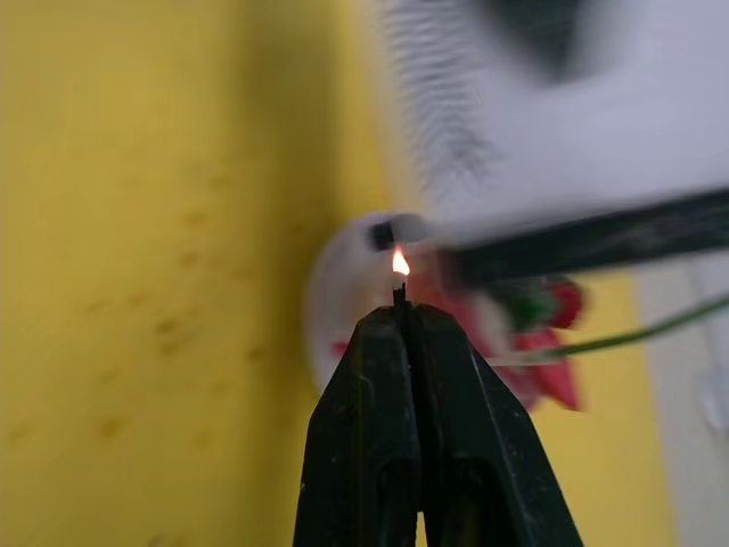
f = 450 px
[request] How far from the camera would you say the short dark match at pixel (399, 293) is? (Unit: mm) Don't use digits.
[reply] eighty-eight millimetres
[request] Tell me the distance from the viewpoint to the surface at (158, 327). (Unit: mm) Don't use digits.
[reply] one hundred fifty-three millimetres
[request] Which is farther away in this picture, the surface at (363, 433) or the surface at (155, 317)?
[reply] the surface at (155, 317)
